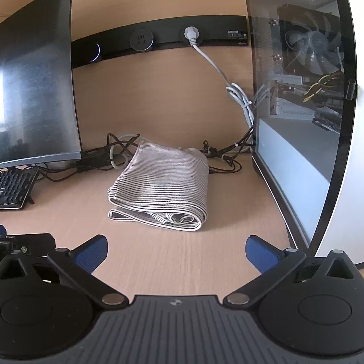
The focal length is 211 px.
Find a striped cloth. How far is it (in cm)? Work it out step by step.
Position in the image: (161, 182)
Edge pixels: (117, 177), (207, 192)
Size in pixels = sqrt((207 - 117)^2 + (192 - 177)^2) = 91 px
Physical size ≈ 15.6 cm
Distance = focal length * physical size / size in pixels = 211 * 15.6 / 91 = 36.2 cm
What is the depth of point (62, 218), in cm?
36.4
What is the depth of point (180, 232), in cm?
32.9
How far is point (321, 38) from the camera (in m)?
0.202
